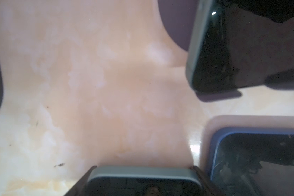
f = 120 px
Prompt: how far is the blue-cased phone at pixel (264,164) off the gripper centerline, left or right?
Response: right 0.08 meters

